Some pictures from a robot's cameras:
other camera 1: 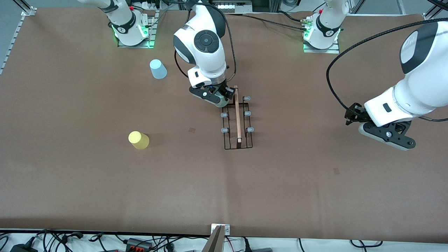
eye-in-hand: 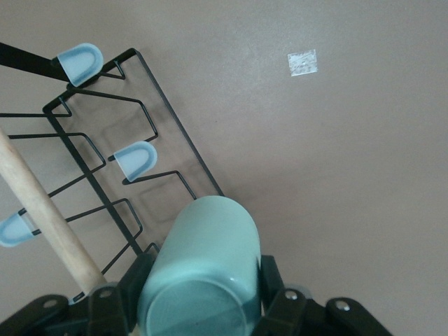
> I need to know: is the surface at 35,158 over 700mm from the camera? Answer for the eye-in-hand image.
No
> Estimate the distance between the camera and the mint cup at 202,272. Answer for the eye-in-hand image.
114mm
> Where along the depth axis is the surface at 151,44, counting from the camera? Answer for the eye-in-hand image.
300mm
